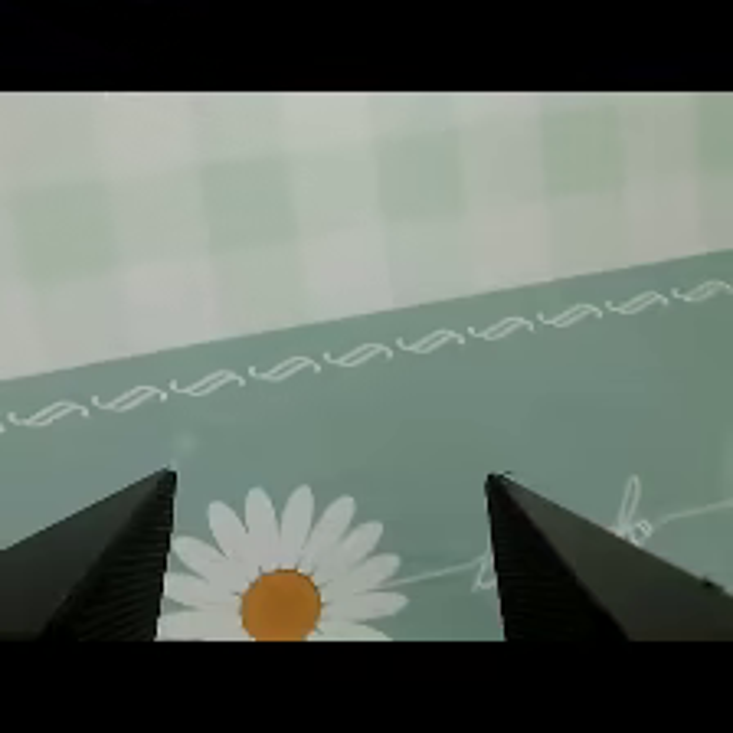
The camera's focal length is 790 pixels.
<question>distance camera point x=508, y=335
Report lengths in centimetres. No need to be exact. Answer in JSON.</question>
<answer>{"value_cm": 38}</answer>
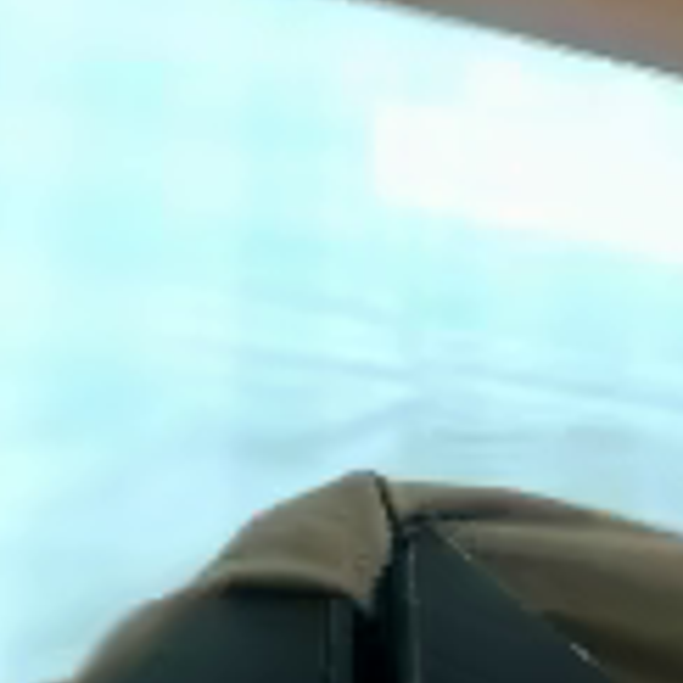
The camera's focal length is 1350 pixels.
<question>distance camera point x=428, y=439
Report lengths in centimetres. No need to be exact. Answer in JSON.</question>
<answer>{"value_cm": 56}</answer>
